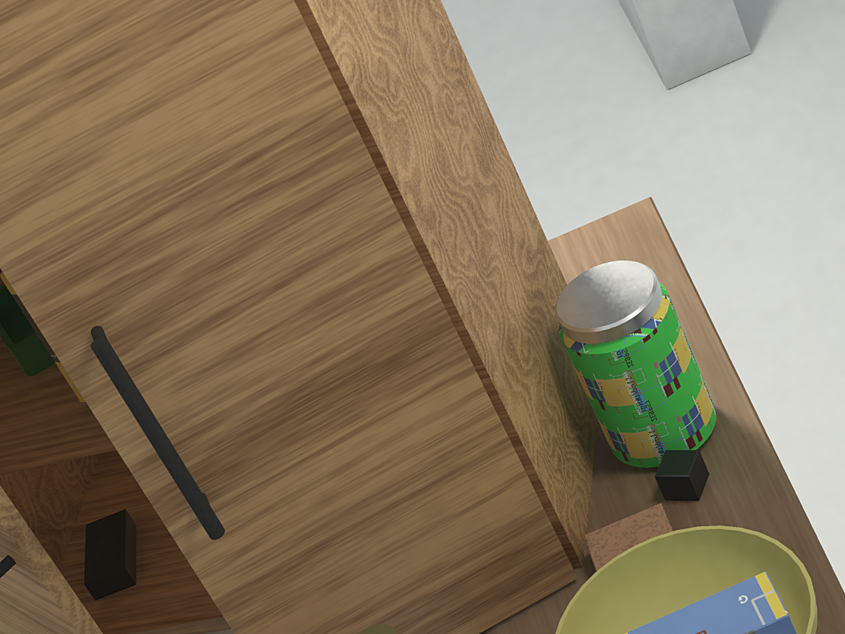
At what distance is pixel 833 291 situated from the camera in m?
3.165

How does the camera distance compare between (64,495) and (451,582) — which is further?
(64,495)

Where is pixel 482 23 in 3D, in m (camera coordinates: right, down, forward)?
(0.119, -0.588, 4.226)

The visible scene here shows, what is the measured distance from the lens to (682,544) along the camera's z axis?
56.39 inches

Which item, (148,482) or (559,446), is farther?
(559,446)

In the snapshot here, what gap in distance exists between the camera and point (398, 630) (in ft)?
4.857

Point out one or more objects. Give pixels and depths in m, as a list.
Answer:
- cube (681, 475): 1.515 m
- block (110, 555): 1.688 m

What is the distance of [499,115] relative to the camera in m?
3.926

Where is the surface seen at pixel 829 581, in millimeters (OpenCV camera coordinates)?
(274, 178, 1420)

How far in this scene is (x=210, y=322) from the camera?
1314 millimetres

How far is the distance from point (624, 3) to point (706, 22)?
9.77 inches

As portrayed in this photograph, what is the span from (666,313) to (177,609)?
1.475 feet

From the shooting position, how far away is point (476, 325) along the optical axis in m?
1.411

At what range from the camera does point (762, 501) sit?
4.928 ft

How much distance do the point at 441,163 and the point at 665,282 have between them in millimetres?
385

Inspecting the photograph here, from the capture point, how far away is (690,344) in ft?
5.475

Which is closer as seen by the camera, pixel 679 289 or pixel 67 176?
pixel 67 176

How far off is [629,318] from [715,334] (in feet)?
0.644
